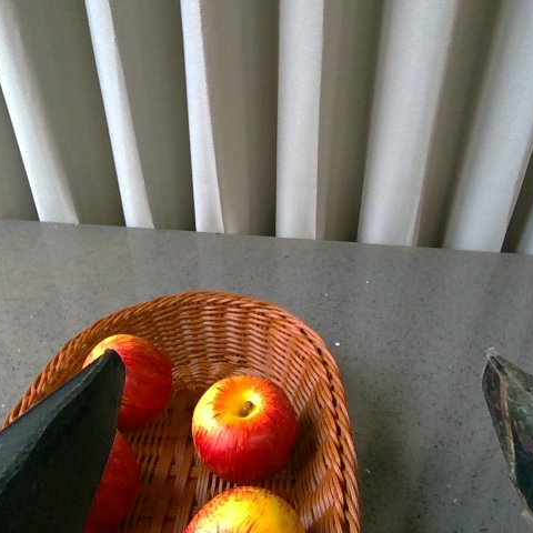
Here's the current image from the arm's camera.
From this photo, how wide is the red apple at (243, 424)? 7.1 centimeters.
